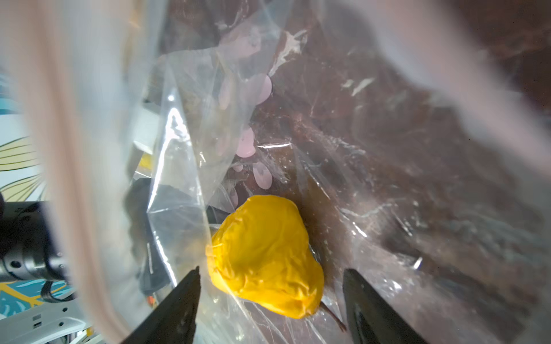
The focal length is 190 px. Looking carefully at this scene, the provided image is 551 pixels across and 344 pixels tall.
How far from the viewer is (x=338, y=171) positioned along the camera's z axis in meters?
0.119

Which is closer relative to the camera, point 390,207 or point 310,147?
point 390,207

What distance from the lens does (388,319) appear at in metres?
0.064

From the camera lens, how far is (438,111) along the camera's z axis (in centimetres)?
8.1

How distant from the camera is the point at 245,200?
0.199m

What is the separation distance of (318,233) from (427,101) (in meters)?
0.095

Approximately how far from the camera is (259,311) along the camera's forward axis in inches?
8.54

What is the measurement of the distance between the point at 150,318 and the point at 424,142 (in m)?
0.126

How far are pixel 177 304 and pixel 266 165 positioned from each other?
4.35 inches

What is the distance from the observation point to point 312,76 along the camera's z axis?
120mm

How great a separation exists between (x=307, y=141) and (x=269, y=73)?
2.26 inches

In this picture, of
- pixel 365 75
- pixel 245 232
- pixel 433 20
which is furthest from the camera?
pixel 245 232

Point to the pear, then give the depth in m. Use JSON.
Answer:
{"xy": [265, 252], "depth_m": 0.118}

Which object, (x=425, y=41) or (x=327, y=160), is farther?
(x=327, y=160)

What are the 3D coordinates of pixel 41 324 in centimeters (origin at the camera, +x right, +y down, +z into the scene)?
(-35.1, 22.2, 29.6)

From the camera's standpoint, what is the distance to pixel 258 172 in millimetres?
175

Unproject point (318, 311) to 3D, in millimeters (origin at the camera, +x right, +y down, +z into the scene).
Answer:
(37, 103, 151)

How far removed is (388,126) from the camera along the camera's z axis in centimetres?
9.5
